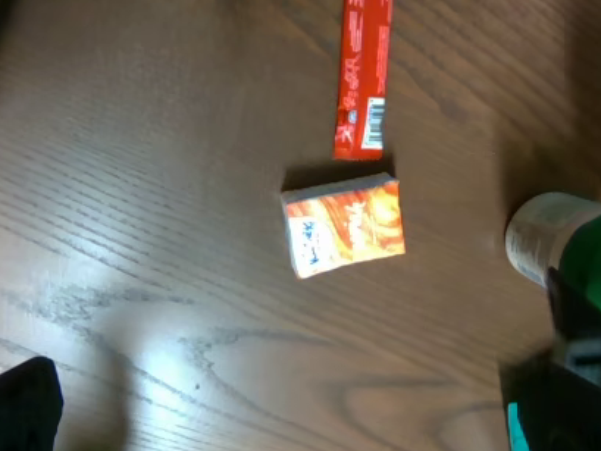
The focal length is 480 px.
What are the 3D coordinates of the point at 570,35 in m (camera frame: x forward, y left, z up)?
(0.326, -0.184, 0.129)

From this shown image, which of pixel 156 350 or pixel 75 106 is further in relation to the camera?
pixel 156 350

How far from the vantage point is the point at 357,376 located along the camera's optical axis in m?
0.371

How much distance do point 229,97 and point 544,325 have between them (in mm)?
307

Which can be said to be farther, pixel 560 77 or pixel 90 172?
pixel 560 77

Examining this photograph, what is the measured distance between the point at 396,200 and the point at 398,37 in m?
0.104

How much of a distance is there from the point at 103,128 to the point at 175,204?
63 millimetres

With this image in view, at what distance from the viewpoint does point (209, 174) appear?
0.995 feet

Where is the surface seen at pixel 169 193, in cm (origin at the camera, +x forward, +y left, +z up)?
(30.1, 8.4, 2.1)

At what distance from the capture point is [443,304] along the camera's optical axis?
1.206ft

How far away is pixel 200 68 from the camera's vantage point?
0.930 feet

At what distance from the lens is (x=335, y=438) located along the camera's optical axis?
15.12 inches

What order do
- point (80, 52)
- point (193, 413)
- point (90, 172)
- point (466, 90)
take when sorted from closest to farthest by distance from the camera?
point (80, 52) < point (90, 172) < point (466, 90) < point (193, 413)

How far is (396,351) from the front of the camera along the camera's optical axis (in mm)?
371

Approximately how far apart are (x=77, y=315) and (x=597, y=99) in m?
0.392

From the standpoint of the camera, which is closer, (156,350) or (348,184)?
(348,184)

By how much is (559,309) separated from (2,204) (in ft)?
1.060

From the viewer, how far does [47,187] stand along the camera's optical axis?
285 mm

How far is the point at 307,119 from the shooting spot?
306 millimetres

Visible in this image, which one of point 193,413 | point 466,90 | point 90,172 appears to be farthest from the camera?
point 193,413

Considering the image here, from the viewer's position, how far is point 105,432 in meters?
0.341

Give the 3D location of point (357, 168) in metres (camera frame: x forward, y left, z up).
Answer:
(0.321, -0.038, 0.038)

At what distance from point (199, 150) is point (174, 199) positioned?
0.115ft
